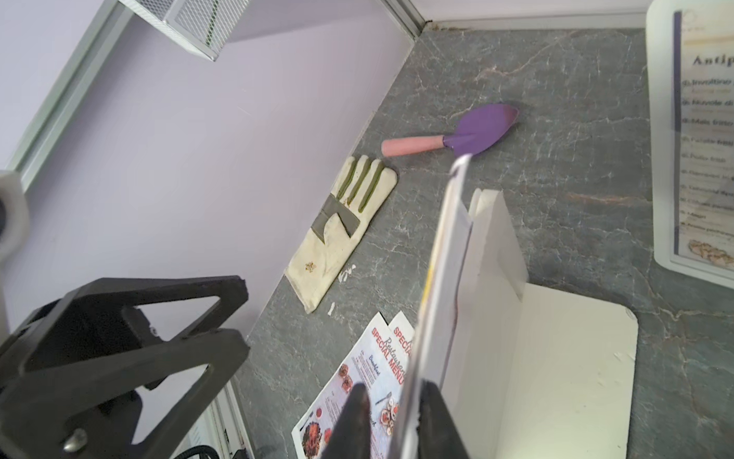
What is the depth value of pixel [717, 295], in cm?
about 25.1cm
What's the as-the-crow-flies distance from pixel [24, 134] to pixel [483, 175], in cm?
about 57.3cm
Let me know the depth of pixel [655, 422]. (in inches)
about 10.1in
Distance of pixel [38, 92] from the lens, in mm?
about 456mm
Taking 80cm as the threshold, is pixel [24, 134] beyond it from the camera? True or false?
false
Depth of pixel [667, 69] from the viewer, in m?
about 0.166m
